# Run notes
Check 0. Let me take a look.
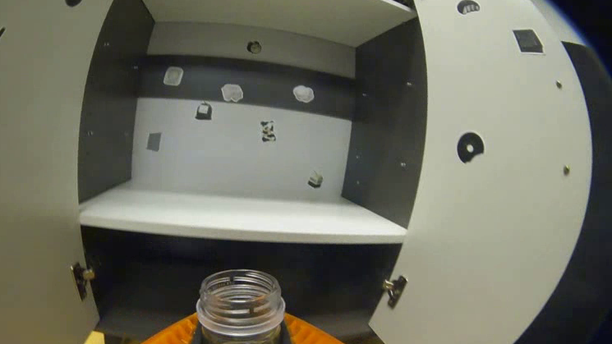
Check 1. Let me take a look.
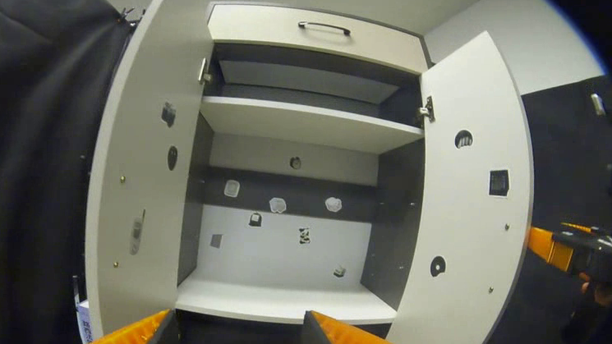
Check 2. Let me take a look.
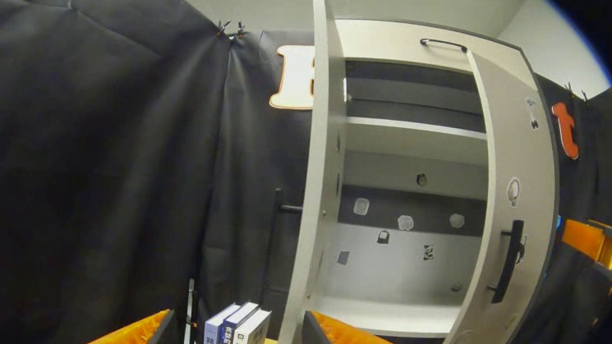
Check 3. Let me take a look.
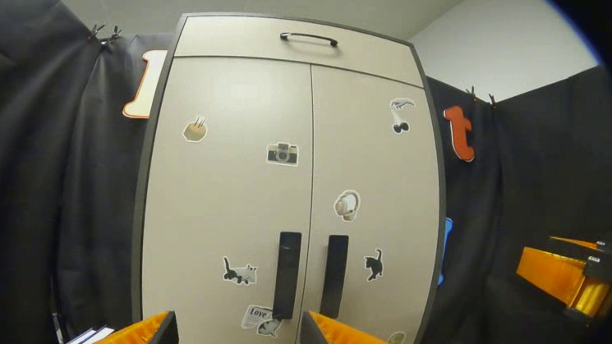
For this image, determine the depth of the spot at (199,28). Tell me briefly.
Depth: 43.7 cm.

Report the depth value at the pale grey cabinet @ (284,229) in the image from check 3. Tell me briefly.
About 35.2 cm.

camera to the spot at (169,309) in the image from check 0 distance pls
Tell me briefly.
Depth: 31.3 cm.

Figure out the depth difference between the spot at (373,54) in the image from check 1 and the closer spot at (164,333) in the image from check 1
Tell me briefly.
41.2 cm more distance.

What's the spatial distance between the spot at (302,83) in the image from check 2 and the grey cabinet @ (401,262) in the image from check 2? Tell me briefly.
It's about 70.6 cm.

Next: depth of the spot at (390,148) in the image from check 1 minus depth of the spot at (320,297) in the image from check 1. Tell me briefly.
About 12.2 cm further away.

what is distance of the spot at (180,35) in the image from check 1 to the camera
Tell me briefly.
Roughly 29.8 cm.

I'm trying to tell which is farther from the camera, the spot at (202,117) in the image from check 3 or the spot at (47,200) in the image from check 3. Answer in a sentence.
I'd go with the spot at (47,200) in the image from check 3.

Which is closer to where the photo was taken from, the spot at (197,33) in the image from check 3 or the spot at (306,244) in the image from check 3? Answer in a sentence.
I'd say the spot at (306,244) in the image from check 3.

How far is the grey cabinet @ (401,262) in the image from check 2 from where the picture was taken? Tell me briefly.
Somewhere near 66.7 cm.

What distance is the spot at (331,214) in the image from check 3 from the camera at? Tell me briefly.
Depth: 37.1 cm.

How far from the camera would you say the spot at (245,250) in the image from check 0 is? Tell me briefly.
Somewhere near 55.4 cm.

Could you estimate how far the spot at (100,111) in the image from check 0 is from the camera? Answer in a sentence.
The camera is 28.6 cm from the spot at (100,111) in the image from check 0.

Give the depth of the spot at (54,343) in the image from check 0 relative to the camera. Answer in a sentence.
The spot at (54,343) in the image from check 0 sits about 11.2 cm away.

